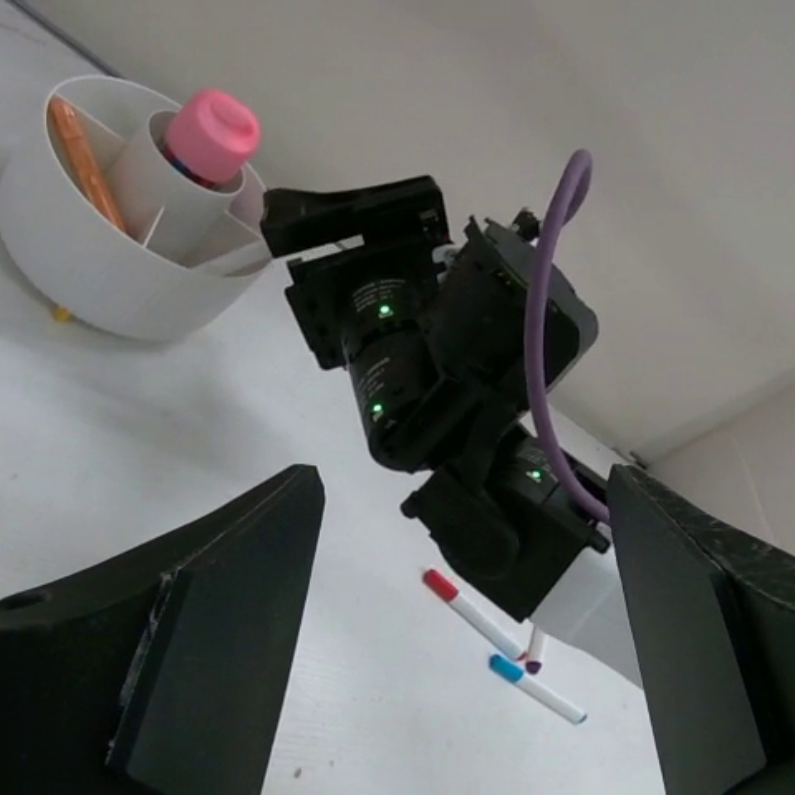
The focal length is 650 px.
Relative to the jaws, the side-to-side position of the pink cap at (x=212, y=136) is 5.7 in to the left.
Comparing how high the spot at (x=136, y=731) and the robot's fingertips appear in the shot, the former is lower.
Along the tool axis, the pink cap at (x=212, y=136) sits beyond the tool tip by 10.1 in.
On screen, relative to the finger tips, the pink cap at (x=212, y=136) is higher.
